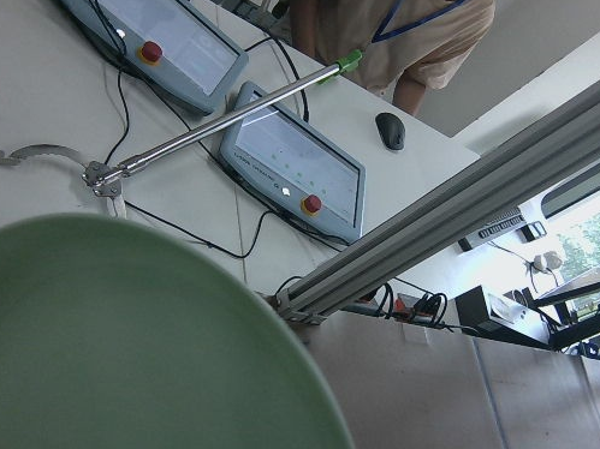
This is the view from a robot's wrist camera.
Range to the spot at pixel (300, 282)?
Around 25.7 inches.

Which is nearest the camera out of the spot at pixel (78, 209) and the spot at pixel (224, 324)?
The spot at pixel (224, 324).

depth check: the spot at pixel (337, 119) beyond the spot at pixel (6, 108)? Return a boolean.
True

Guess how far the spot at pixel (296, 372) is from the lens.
Around 8.3 inches.

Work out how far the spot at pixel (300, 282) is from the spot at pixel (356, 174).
Around 19.4 inches.

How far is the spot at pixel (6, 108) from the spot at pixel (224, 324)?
Around 24.0 inches.

